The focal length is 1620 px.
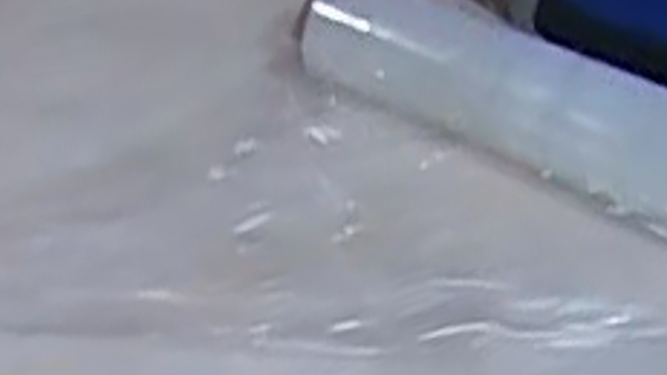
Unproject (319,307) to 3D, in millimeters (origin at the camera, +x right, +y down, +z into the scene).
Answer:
(-9, 77, 1037)

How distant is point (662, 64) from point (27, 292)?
1.687 ft

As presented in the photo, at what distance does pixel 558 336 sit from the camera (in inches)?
40.44

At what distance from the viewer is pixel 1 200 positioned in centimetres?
108.2

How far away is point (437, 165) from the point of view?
3.812 ft

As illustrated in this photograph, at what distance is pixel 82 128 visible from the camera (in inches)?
47.08

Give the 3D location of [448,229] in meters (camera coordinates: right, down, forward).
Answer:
(0.079, 0.029, 1.112)

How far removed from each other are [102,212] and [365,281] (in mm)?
192

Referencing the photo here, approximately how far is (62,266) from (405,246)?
0.754 feet

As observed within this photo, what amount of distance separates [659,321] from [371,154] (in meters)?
0.249

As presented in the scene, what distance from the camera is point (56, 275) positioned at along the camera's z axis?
1.051 metres

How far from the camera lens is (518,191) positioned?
114.2 cm

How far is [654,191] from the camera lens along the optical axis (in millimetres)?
1133

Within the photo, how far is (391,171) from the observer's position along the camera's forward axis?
116.5 cm

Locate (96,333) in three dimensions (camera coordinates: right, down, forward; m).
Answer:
(-0.148, 0.091, 1.014)

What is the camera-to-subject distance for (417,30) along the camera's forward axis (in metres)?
1.221

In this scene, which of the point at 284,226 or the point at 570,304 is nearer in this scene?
the point at 570,304

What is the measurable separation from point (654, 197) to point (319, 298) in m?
0.259

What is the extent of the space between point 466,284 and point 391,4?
0.926 ft
